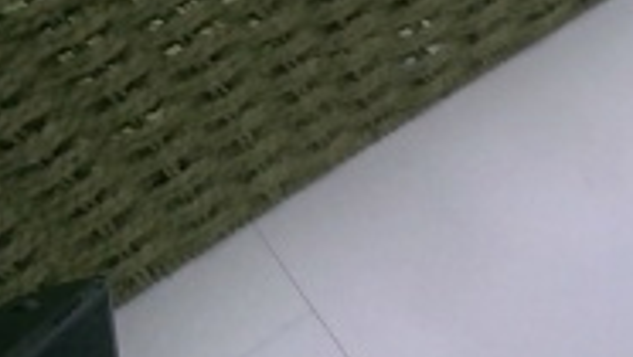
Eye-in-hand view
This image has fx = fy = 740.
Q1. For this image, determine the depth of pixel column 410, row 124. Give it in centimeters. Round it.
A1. The depth is 28cm.

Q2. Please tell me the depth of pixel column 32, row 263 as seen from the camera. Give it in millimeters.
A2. Its depth is about 234mm.

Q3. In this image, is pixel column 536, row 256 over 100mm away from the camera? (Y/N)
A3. Y

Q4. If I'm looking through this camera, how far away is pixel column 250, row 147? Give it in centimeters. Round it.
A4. 25cm, roughly.

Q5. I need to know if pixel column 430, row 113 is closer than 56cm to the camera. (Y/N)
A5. Y

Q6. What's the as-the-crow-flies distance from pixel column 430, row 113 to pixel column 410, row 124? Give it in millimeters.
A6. ~9mm

